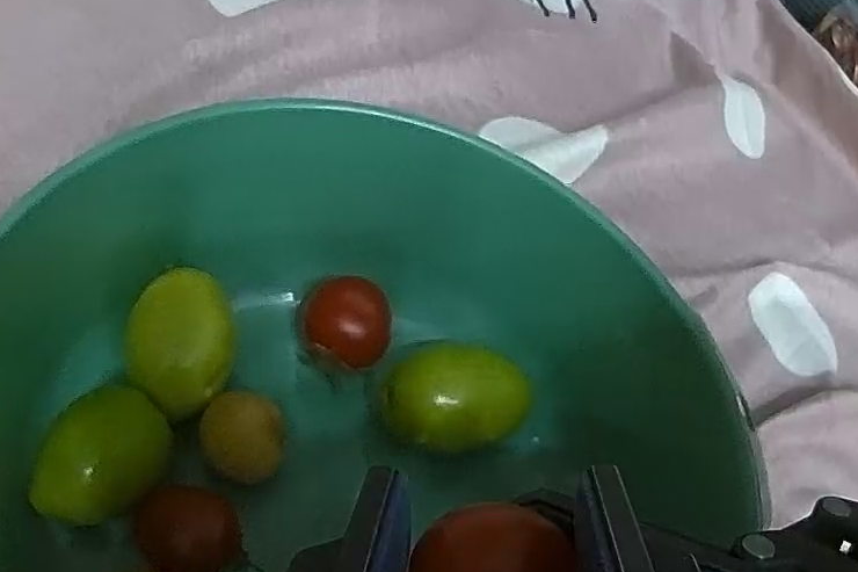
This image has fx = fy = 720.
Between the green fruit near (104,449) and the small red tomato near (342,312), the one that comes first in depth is the green fruit.
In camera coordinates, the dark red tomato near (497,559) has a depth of 0.110 m.
